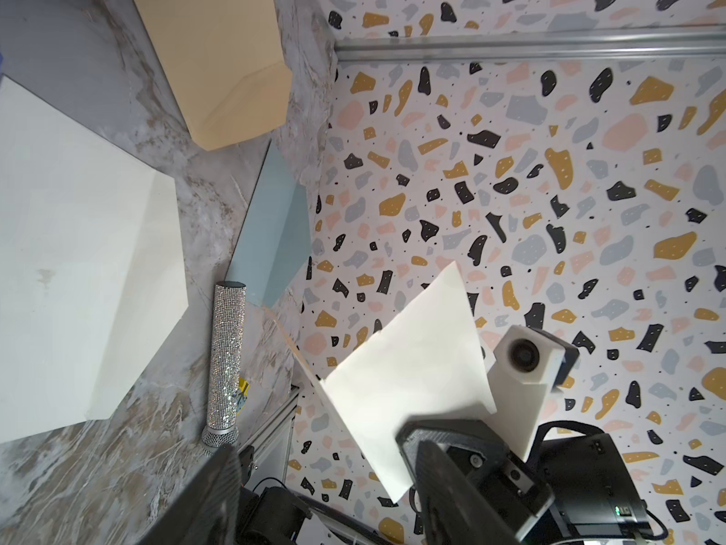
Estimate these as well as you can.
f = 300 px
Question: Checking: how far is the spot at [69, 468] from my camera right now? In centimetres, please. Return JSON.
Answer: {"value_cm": 23.0}

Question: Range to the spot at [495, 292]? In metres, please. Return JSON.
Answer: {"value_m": 0.661}

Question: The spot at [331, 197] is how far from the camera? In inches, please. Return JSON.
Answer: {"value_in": 27.4}

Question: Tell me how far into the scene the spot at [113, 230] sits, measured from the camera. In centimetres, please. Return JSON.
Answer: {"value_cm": 23.7}

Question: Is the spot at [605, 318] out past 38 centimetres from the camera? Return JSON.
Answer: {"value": true}

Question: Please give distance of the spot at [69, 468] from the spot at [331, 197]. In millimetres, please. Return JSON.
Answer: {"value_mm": 590}

